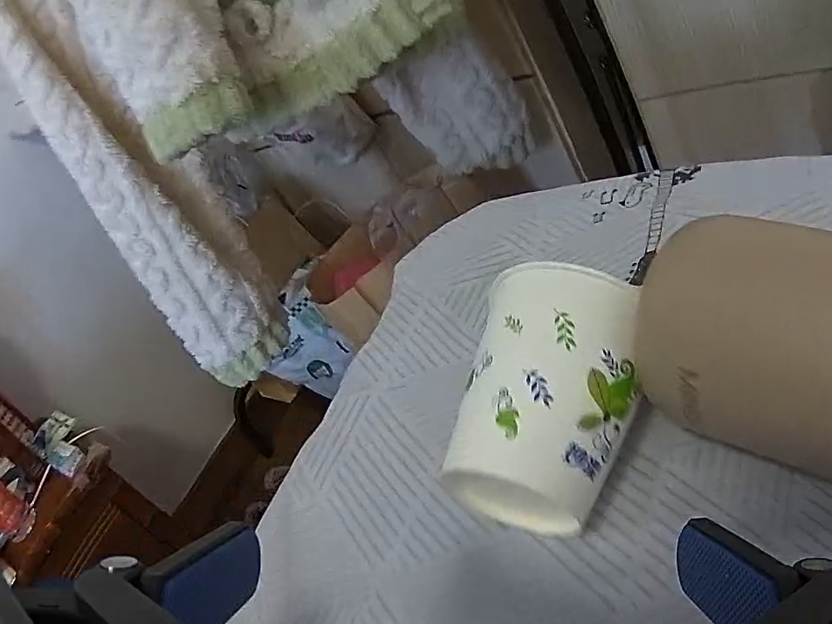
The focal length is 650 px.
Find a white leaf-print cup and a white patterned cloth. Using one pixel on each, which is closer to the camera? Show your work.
White leaf-print cup: pixel (553, 395), depth: about 20.4 cm
White patterned cloth: pixel (393, 596), depth: about 24.1 cm
Depths: 20.4 < 24.1
Closer to the camera: white leaf-print cup
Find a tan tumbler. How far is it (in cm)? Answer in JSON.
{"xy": [809, 348], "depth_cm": 15.4}
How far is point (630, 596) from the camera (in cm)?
19.8
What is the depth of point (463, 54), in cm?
82.1
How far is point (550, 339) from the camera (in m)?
0.212
